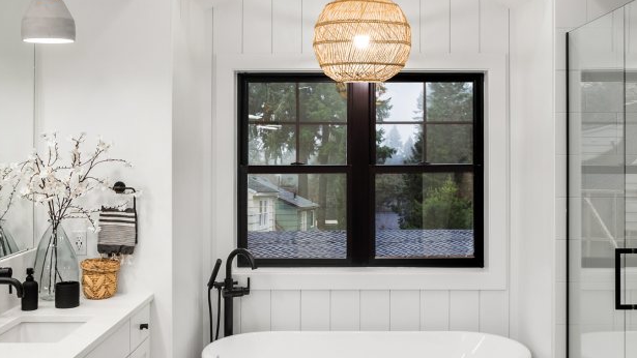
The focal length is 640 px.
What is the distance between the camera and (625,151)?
2.28 m

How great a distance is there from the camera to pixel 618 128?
2.33 m

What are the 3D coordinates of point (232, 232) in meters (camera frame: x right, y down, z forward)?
(-0.47, 0.30, 3.59)

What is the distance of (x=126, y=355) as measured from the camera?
257 centimetres

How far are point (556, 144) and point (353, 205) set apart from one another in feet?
3.99

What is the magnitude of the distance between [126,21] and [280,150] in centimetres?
108

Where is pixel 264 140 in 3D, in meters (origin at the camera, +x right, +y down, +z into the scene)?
(-0.30, -0.22, 3.66)

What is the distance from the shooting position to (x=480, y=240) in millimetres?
3519

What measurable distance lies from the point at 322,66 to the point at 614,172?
129 cm

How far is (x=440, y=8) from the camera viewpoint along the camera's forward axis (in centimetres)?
347

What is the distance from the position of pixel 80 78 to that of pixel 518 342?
2.40 meters

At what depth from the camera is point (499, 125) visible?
342 cm

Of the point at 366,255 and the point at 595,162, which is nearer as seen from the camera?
the point at 595,162

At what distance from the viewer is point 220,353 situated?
320 centimetres

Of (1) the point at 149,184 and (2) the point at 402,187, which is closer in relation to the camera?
(1) the point at 149,184

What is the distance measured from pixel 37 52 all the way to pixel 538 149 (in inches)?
91.5

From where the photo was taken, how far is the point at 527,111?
321cm

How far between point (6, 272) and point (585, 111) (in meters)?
2.34

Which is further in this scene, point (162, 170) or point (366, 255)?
point (366, 255)

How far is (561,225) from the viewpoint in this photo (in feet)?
9.15

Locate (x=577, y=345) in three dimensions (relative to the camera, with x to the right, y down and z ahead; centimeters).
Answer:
(113, 72, 270)
